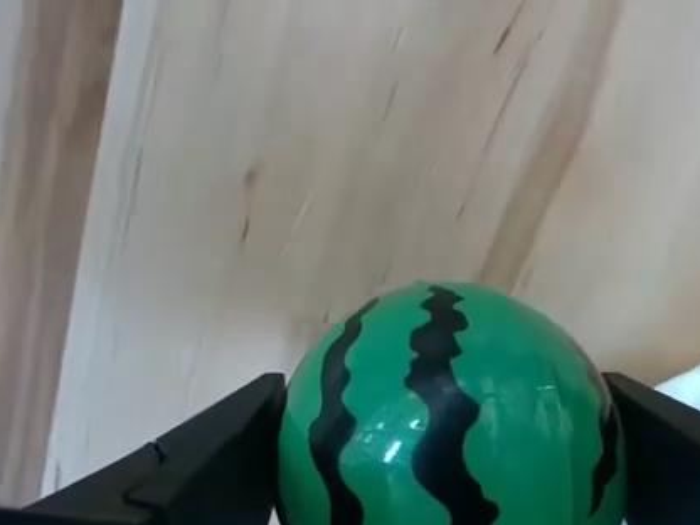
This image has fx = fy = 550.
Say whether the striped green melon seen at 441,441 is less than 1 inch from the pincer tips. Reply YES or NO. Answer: NO
